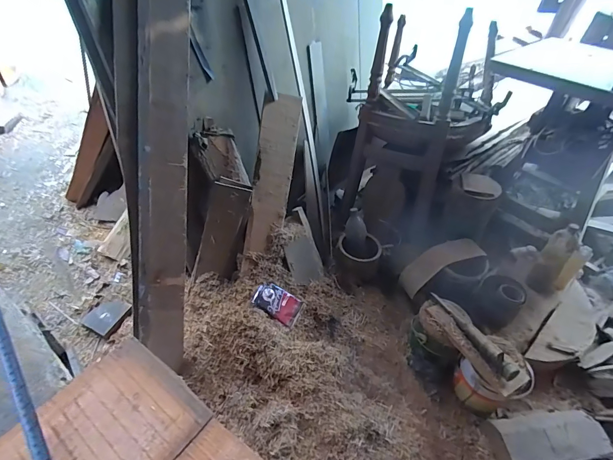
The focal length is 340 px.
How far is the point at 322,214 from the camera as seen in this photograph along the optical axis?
1453 mm

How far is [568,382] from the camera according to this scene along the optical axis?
1.20 metres

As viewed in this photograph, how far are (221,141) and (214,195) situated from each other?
7.25 inches

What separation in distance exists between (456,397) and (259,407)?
630 mm

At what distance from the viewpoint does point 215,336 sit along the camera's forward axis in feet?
3.52

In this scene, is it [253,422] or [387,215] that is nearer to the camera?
[253,422]

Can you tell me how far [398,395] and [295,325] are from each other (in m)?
0.38

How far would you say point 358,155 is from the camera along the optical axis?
151.1cm

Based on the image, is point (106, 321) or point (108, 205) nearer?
point (106, 321)

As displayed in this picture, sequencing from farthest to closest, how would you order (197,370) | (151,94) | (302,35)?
(302,35) → (197,370) → (151,94)

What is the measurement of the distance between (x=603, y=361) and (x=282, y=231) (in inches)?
49.02

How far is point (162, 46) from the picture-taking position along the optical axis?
892mm

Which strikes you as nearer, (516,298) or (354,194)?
(516,298)

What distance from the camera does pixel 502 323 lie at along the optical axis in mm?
1162

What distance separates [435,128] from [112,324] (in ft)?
4.50

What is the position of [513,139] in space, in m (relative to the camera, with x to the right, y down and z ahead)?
(1.071, -0.466, 1.781)

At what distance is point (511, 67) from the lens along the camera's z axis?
1.37 metres

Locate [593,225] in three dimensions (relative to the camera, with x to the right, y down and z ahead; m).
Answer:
(1.507, -0.022, 1.810)

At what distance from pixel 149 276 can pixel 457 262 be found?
1027 mm

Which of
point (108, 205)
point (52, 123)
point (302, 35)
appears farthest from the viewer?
point (52, 123)

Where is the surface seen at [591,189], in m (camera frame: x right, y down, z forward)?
(1.209, -0.174, 1.463)

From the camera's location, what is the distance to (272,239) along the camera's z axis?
3.833ft

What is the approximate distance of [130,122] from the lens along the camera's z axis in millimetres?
895
